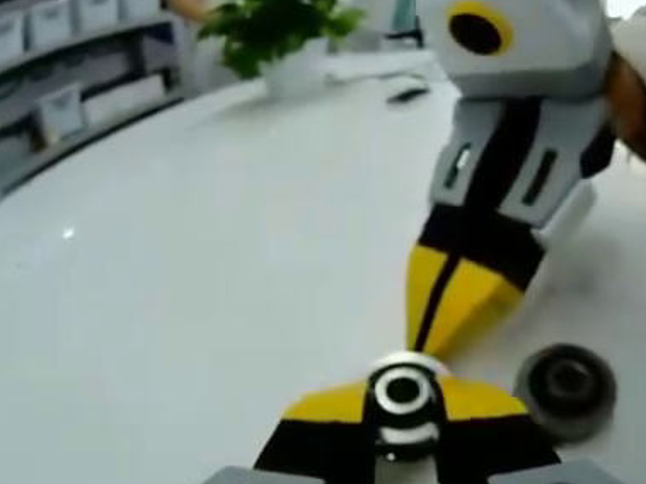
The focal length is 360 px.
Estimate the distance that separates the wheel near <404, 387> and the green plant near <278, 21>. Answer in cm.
Around 71 cm.
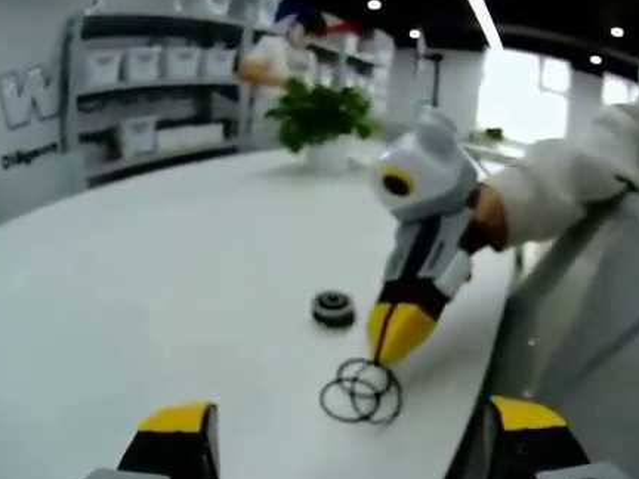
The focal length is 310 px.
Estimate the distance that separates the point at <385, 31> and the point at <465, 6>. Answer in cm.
Around 138 cm.
